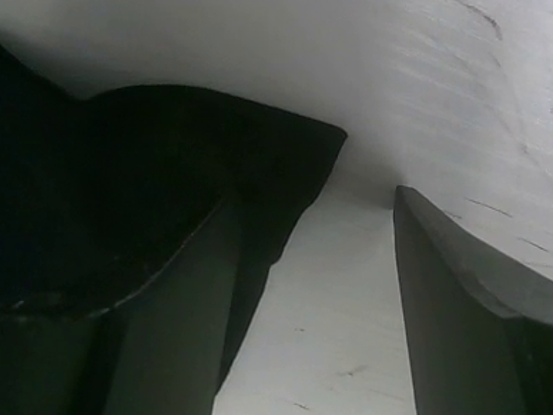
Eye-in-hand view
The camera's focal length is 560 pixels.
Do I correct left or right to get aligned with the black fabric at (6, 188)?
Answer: left
